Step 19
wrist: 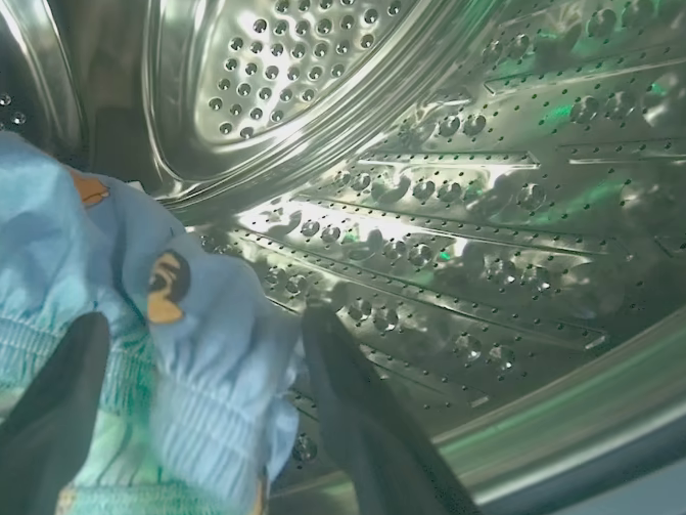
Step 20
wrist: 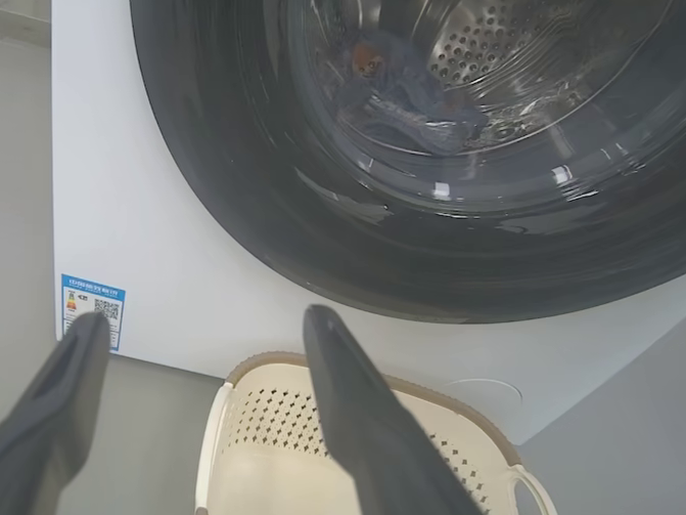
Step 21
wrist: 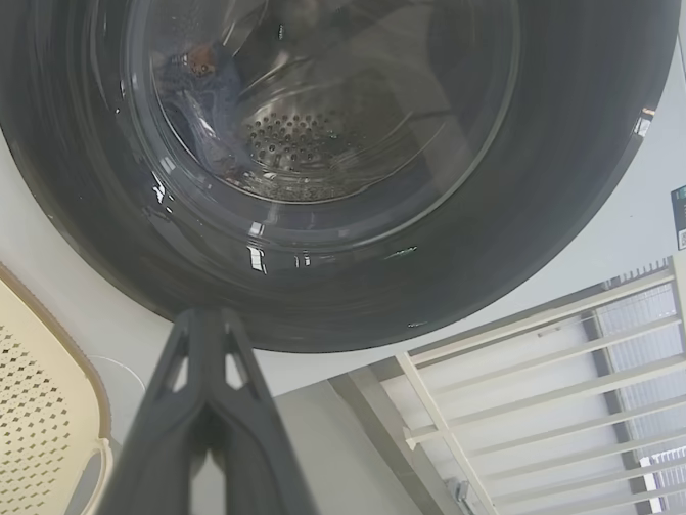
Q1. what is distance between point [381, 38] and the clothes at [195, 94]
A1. 15.1 cm

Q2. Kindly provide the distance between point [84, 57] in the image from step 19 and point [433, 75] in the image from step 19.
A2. 20.5 cm

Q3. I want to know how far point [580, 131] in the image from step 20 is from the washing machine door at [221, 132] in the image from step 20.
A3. 28.8 cm

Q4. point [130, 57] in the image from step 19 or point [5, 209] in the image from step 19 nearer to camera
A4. point [5, 209] in the image from step 19

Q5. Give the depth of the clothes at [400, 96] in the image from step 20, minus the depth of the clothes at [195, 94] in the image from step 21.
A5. 10.1 cm

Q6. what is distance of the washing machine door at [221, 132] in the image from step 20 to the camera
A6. 33.8 cm

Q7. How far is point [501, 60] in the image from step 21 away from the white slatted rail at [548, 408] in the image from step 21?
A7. 181.6 cm

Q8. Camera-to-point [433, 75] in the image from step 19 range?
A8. 32.3 cm

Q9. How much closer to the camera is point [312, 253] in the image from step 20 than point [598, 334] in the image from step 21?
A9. 140.6 cm

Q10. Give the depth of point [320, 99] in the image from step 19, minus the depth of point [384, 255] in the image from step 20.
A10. -9.2 cm

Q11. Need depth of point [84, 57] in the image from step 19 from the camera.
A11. 24.8 cm

